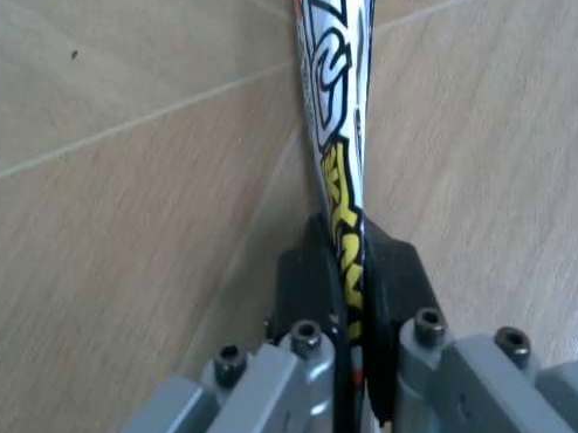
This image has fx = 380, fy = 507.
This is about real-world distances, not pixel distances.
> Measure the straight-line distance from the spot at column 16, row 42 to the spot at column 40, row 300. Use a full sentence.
The 3D distance between the spot at column 16, row 42 and the spot at column 40, row 300 comes to 93 mm.
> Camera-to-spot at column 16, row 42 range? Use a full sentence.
The depth at the spot at column 16, row 42 is 173 mm.
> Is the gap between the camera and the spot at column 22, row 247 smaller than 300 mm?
yes
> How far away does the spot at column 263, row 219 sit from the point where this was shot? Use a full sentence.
The distance between the camera and the spot at column 263, row 219 comes out to 139 mm.
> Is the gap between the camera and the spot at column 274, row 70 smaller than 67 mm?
no
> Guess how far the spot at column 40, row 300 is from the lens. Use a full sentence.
The depth of the spot at column 40, row 300 is 142 mm.
